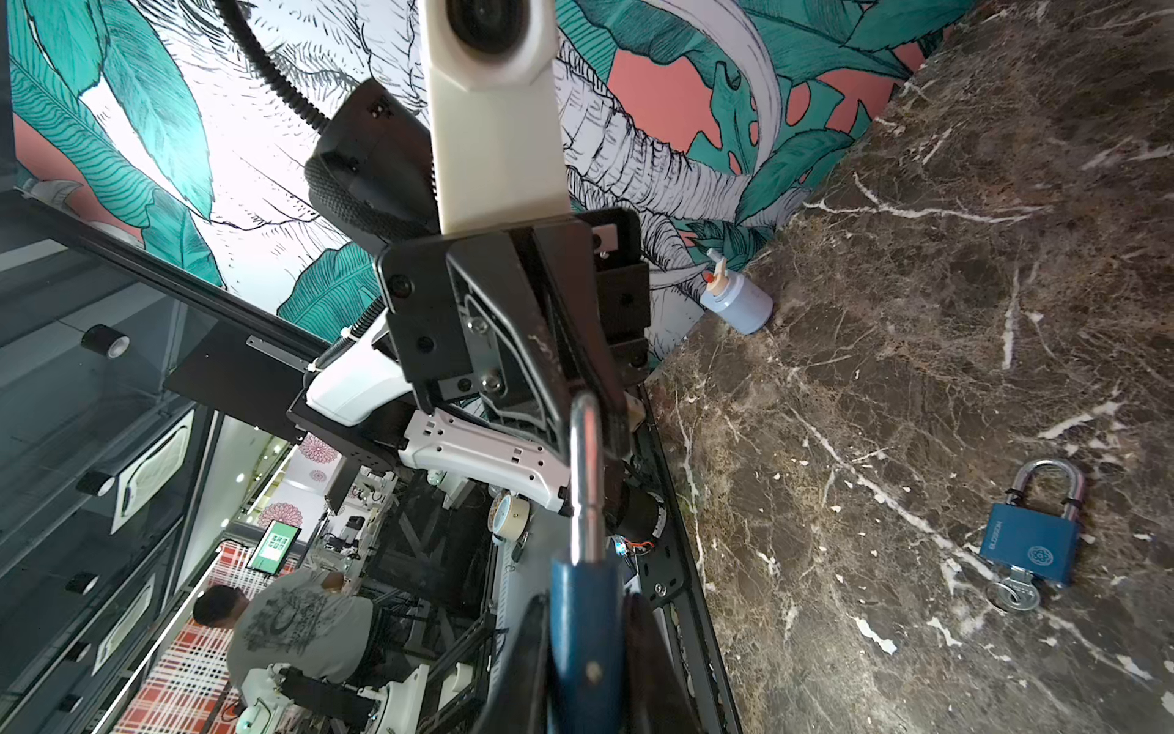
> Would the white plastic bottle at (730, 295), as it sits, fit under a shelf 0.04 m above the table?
No
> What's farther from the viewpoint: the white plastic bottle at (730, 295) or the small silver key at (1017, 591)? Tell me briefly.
Farther: the white plastic bottle
